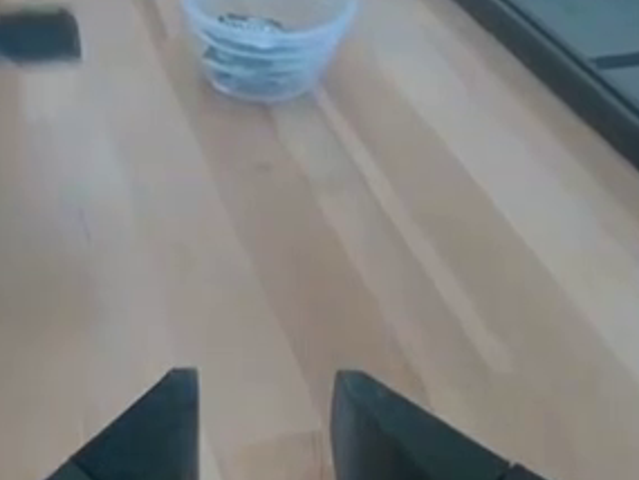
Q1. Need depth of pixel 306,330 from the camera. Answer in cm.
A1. 32.8

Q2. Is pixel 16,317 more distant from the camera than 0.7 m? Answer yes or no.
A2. no

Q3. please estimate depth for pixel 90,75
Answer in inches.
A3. 18.1

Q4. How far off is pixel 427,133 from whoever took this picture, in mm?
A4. 458

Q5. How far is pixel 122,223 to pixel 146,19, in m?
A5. 0.219

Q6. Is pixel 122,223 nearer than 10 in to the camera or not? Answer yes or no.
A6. no

